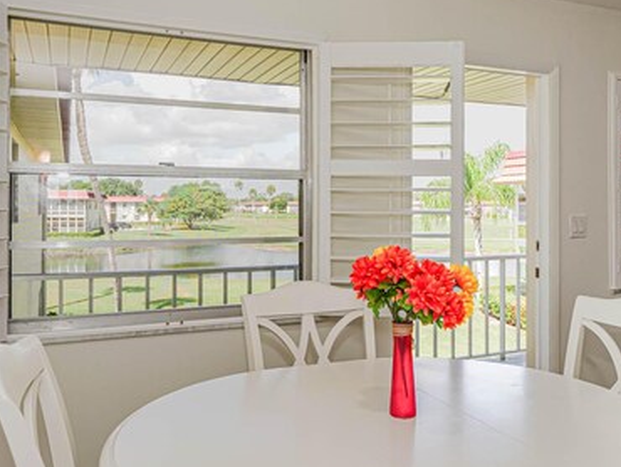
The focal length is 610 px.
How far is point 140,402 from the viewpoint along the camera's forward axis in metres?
2.65

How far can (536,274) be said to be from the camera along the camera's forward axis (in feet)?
11.7

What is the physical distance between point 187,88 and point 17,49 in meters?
0.69

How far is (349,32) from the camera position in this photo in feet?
9.72

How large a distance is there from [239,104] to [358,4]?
0.78 meters

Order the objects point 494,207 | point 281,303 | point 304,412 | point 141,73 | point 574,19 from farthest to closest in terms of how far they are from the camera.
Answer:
point 494,207, point 574,19, point 141,73, point 281,303, point 304,412

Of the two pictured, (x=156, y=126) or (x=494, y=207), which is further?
(x=494, y=207)

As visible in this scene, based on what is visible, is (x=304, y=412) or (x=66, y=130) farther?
(x=66, y=130)

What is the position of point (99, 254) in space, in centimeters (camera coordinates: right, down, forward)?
(-90, 9, 266)

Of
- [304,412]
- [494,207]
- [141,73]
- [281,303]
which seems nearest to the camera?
[304,412]

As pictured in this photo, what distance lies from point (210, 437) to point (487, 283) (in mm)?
3869

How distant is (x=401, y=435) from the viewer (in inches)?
54.5

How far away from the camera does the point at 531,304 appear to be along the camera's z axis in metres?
3.64

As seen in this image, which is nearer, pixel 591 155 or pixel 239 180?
pixel 239 180

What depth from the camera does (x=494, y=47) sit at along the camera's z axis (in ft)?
10.8

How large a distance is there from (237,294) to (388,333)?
2.57 ft

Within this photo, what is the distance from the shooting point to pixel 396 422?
1470mm

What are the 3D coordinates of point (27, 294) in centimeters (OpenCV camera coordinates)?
(-115, 25, 256)

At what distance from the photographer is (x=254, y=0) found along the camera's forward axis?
110 inches

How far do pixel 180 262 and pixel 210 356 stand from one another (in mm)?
442

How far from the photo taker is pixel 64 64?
258cm

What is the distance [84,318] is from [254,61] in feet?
4.54

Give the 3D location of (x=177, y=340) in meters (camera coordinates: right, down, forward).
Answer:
(-0.58, 0.47, 2.72)
